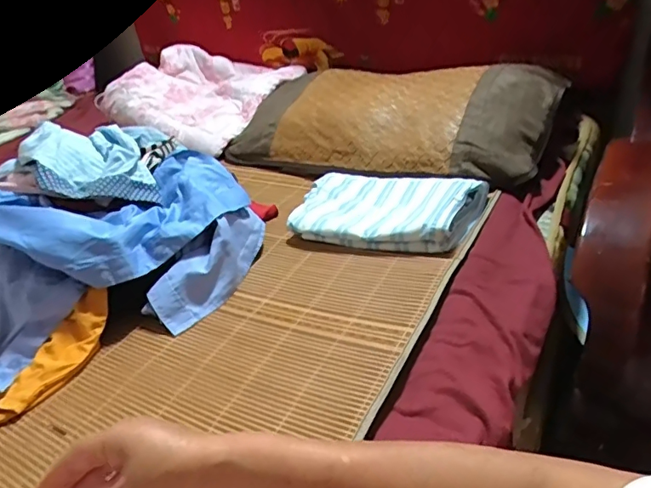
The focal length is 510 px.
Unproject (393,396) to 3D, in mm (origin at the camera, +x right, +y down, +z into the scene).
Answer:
(69, 155, 519)

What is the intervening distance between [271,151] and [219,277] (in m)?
0.416

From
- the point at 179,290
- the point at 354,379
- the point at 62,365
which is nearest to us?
the point at 354,379

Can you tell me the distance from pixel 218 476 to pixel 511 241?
0.525 meters

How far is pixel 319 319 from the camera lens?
0.643 m

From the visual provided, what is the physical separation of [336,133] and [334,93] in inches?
6.63

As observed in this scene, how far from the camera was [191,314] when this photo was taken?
687 millimetres

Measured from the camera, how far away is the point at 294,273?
743mm

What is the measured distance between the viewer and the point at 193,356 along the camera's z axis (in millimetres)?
627

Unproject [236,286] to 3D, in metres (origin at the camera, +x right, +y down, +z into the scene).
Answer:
(-0.128, 0.062, 0.734)

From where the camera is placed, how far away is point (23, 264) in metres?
0.672

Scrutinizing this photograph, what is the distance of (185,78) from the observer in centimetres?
140.9

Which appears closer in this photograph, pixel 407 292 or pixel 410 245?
pixel 407 292

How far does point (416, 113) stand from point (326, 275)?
1.309ft

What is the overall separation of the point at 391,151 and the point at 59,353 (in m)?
0.597

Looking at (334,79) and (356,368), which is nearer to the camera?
(356,368)

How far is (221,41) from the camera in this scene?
1.368 meters

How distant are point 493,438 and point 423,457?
0.180 meters

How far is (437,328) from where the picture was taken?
1.946ft

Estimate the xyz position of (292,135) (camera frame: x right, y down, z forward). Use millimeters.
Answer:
(-68, -221, 1041)

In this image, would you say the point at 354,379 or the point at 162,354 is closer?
the point at 354,379

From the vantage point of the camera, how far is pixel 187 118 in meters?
1.221

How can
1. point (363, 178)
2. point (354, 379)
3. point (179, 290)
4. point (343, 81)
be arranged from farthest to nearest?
point (343, 81)
point (363, 178)
point (179, 290)
point (354, 379)
